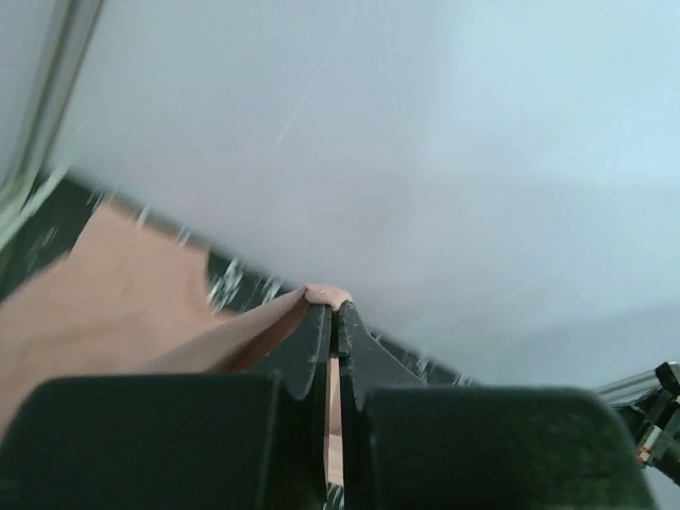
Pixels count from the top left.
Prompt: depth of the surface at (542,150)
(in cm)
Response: 51.9 centimeters

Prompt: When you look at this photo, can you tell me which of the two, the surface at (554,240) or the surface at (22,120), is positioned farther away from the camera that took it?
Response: the surface at (554,240)

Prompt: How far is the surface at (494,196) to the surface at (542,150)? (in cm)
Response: 8.5 centimeters

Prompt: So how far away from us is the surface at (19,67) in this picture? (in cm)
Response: 39.0 centimeters

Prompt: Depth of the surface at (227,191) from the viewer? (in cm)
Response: 59.9 centimeters

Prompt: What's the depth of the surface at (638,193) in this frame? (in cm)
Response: 56.0 centimeters

